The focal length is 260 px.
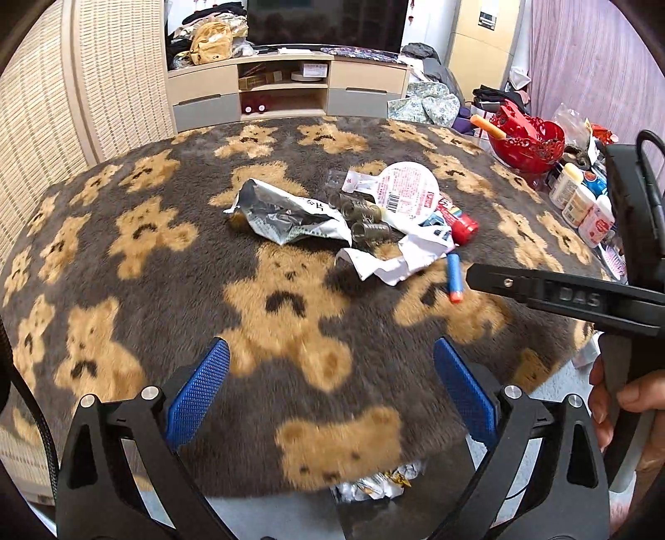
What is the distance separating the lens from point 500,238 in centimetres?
26.5

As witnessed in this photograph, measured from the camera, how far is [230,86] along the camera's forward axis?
1050 mm

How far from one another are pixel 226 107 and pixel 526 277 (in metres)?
1.539

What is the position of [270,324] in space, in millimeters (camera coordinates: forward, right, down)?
(179, -45, 41)

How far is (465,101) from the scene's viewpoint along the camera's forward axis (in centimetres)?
136.6

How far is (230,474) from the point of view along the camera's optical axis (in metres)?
0.110

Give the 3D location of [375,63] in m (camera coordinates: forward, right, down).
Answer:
(1.101, 0.242, -1.159)

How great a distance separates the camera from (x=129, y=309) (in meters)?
0.167

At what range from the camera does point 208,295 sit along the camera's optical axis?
18.7cm

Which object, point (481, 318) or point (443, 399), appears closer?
point (443, 399)

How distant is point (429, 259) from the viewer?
0.687 feet

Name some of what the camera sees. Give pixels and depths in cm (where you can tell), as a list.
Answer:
- silver wrapper [286,216]: 20.8 cm
- TV cabinet [286,89]: 123.7 cm
- red bowl [528,143]: 36.8 cm
- woven screen [50,124]
- round foil lid [409,191]: 25.0 cm
- bear-patterned cloth [124,266]: 19.4 cm

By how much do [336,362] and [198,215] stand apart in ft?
0.676

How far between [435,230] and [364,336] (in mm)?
128

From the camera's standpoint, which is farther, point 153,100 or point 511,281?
point 153,100

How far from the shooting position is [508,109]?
0.412 m

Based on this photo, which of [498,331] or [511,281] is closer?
[511,281]

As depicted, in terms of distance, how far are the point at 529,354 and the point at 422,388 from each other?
118mm
